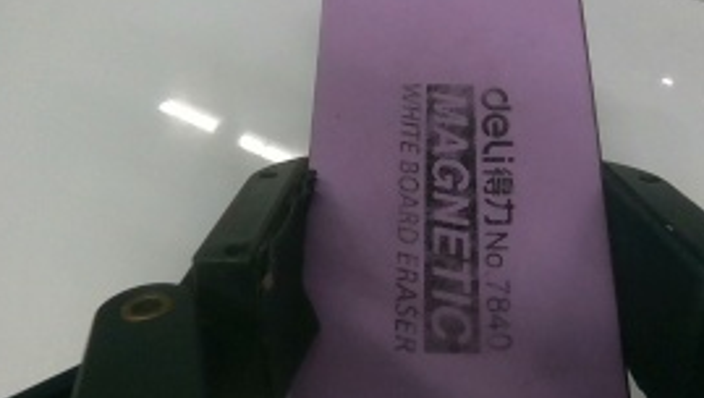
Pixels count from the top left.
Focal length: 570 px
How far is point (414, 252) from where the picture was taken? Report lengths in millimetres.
82 mm
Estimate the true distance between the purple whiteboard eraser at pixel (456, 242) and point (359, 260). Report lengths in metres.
0.014 m
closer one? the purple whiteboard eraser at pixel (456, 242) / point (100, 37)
The purple whiteboard eraser at pixel (456, 242)
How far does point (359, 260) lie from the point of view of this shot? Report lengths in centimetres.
8.3 cm
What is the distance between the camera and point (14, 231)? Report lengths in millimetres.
161 mm
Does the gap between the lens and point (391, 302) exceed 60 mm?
Yep
